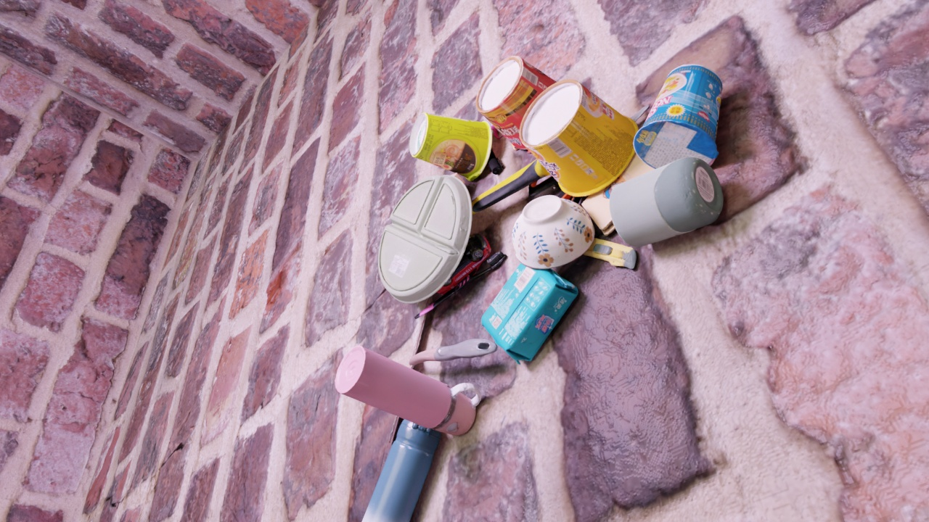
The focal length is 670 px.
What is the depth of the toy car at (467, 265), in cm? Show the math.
Edge pixels: (480, 233), (443, 293)
True size across the view ≈ 11.5 cm
Apparent size = √((480 - 443)² + (293 - 233)²) = 70 px
Depth = focal length × true size / apparent size = 670 × 11.5 / 70 = 110.1 cm
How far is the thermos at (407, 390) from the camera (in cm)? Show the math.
Edge pixels: (338, 368), (476, 416)
True size across the view ≈ 19.6 cm
Apparent size = √((476 - 338)² + (416 - 368)²) = 146 px
Depth = focal length × true size / apparent size = 670 × 19.6 / 146 = 89.9 cm
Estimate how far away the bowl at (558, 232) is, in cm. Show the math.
Edge pixels: (512, 231), (594, 231)
True size across the view ≈ 11.2 cm
Apparent size = 594 - 512 = 82 px
Depth = focal length × true size / apparent size = 670 × 11.2 / 82 = 91.5 cm
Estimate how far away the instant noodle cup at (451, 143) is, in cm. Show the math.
Edge pixels: (409, 139), (491, 151)
True size across the view ≈ 14.8 cm
Apparent size = √((491 - 409)² + (151 - 139)²) = 83 px
Depth = focal length × true size / apparent size = 670 × 14.8 / 83 = 119.5 cm
